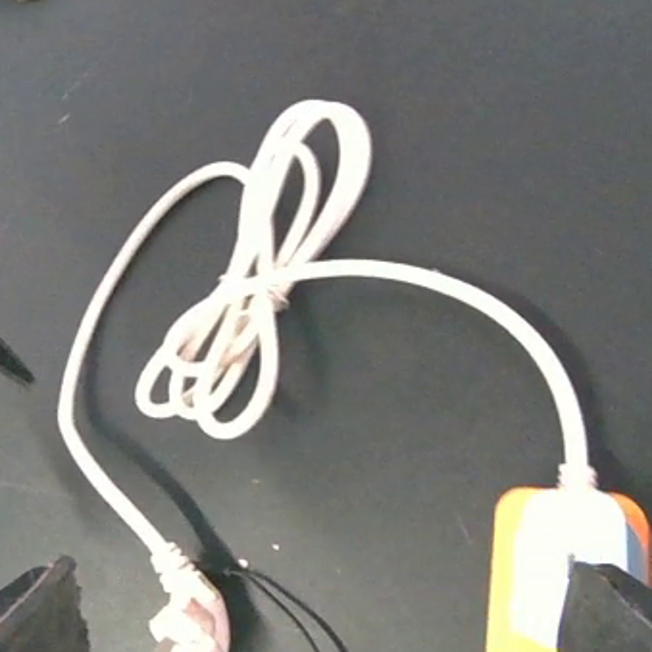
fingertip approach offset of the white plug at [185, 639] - 0.15 m
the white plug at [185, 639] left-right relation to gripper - left
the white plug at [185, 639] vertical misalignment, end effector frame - down: 0.18 m
